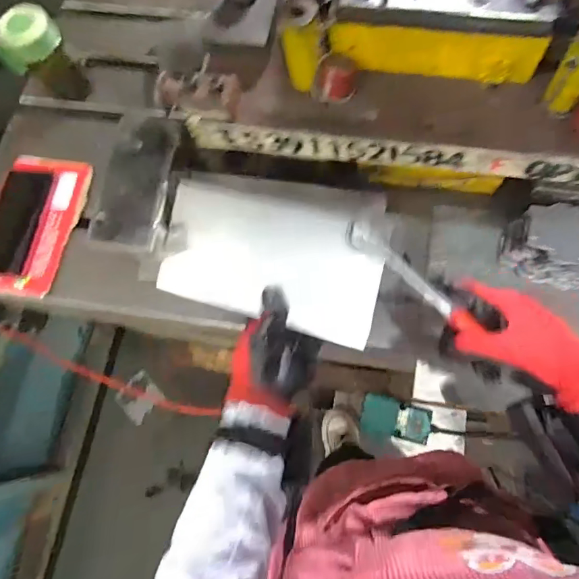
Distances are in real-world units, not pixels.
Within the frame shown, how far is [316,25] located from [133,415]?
1520mm

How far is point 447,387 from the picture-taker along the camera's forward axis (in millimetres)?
535

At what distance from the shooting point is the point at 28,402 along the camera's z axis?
1.34 m

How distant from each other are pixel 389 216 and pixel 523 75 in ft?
0.76

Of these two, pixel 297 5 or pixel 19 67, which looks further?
pixel 19 67

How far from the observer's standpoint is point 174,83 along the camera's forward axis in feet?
1.63

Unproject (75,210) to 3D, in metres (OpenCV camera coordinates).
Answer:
(-0.302, -0.120, 0.678)

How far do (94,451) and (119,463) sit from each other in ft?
0.31

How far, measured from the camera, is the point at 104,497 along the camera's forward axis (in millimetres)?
1609

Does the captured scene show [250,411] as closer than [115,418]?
Yes

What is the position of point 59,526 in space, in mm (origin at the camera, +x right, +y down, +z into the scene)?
(-681, 710, 1514)

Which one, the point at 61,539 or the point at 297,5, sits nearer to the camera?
the point at 297,5

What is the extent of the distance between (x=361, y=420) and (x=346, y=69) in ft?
3.30

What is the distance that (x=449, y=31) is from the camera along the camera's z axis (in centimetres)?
43.4

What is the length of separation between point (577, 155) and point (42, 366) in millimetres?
1413

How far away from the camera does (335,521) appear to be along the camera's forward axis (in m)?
0.49

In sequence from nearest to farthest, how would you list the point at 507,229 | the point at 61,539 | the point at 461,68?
the point at 461,68 < the point at 507,229 < the point at 61,539

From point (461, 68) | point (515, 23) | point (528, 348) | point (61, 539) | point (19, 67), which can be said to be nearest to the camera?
point (528, 348)

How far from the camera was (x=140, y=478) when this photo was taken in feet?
5.41

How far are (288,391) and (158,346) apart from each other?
1324mm

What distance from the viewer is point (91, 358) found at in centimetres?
155.2

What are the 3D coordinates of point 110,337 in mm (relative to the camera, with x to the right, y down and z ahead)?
(-590, 152, 1607)

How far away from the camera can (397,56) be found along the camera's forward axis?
1.562 feet
